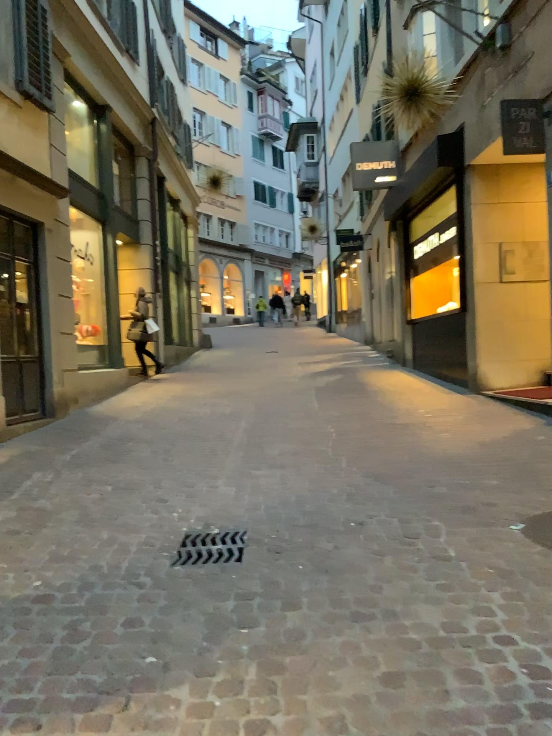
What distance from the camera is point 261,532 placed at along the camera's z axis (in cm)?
345

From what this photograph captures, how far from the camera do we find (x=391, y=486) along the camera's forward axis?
4160 millimetres

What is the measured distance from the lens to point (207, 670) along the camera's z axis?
7.13 feet

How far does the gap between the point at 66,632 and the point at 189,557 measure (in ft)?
2.61

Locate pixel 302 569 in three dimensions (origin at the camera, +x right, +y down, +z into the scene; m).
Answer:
(0.13, 1.01, 2.94)

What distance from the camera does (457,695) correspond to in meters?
1.97

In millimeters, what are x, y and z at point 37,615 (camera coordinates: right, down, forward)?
(-1007, 1083, 2598)

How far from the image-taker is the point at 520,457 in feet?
15.0

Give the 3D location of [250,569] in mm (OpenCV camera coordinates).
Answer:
(-120, 1016, 2973)

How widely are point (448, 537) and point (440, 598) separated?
0.67 meters

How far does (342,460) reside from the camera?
16.0ft

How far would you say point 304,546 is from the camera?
10.6ft

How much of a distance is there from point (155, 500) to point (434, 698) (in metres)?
2.49

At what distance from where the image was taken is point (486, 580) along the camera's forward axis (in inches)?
108

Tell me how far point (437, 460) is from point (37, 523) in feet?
9.39

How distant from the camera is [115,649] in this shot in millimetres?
2311
